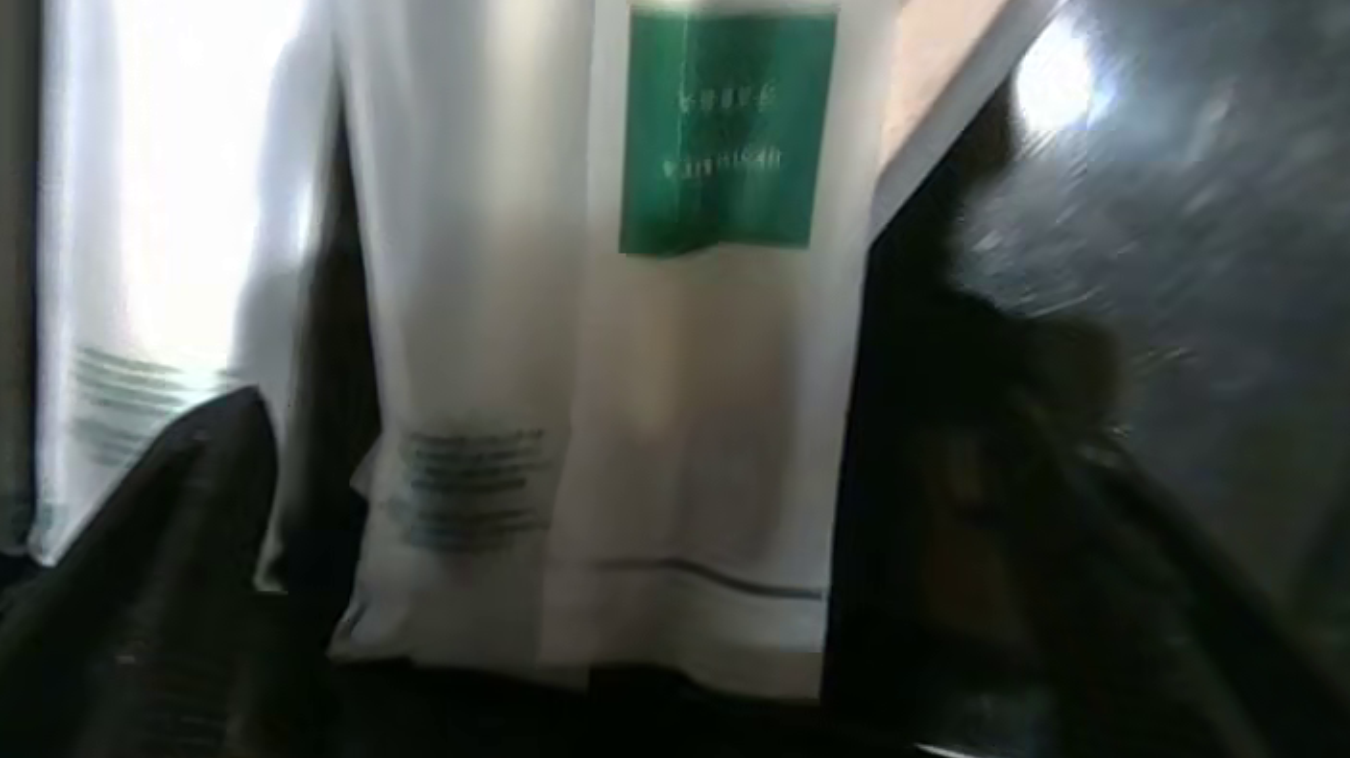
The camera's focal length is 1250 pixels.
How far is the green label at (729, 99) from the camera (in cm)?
15.2
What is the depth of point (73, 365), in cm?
18.4
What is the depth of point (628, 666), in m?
0.187
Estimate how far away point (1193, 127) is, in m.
0.156
